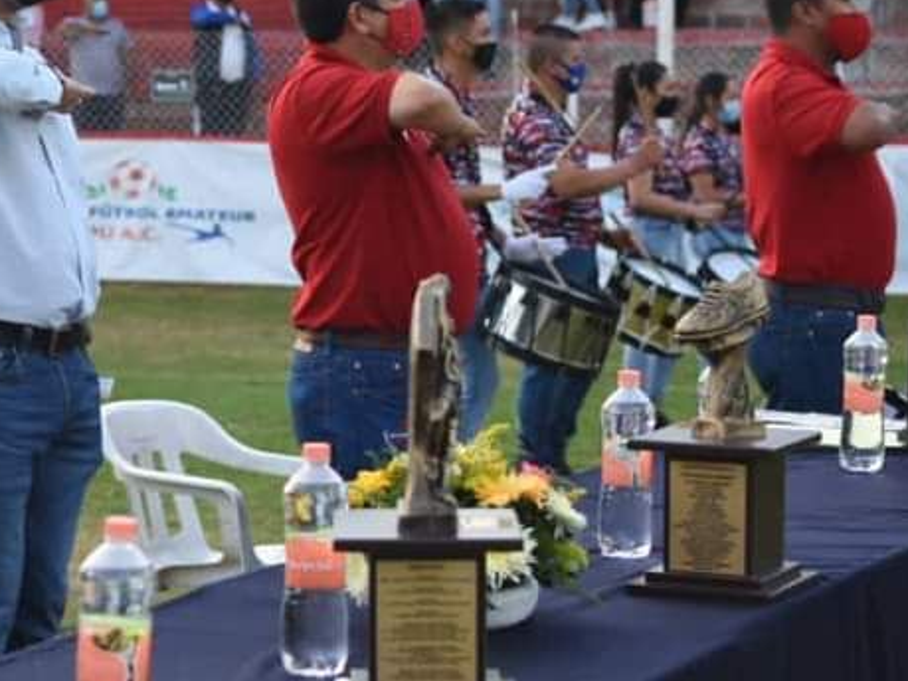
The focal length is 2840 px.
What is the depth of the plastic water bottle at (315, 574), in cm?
382.6
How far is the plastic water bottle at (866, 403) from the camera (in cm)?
578.5
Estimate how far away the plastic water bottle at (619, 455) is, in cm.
482.8
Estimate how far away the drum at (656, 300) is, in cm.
878.9
